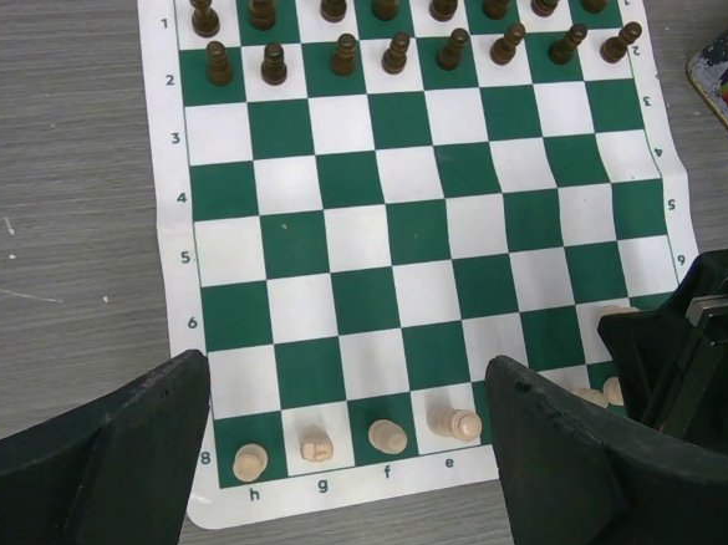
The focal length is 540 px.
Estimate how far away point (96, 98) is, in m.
0.312
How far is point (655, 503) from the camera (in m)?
0.065
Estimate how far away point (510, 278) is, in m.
0.327
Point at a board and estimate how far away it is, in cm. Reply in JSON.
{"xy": [415, 217], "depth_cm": 32.5}
